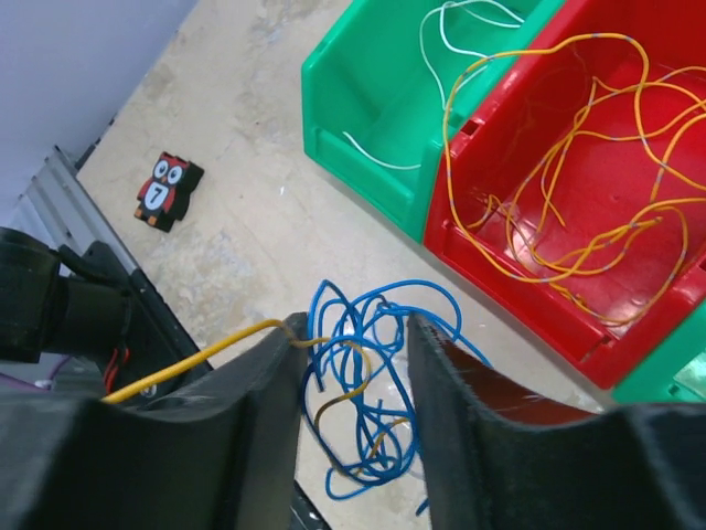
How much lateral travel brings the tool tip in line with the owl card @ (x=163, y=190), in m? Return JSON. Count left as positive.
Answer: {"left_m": 0.182}
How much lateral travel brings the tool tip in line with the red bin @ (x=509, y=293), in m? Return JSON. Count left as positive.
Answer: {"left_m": -0.075}
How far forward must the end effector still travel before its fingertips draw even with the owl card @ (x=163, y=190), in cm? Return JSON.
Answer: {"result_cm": 23.0}
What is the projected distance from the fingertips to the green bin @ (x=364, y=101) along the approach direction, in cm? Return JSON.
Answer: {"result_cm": 20.8}
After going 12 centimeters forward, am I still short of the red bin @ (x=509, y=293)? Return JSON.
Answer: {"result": false}
